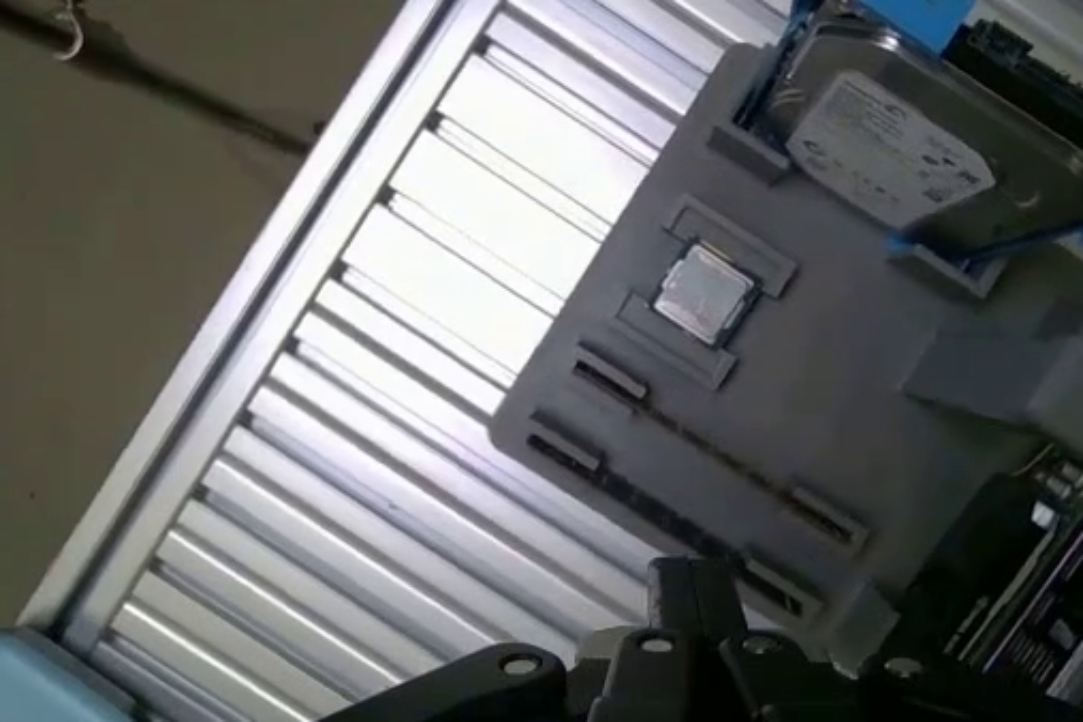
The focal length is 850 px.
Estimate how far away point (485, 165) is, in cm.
37.4
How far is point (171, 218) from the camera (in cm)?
117.4
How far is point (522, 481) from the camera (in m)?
0.377
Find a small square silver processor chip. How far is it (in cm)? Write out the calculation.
Location: (705, 293)
Opposite edges: (671, 272), (738, 317)
Size in the image = √((738 - 671)² + (317 - 272)²) = 81 px
Real size ≈ 3.4 cm
Distance from the camera = focal length · real size / size in the image = 850 · 3.4 / 81 = 35.7 cm
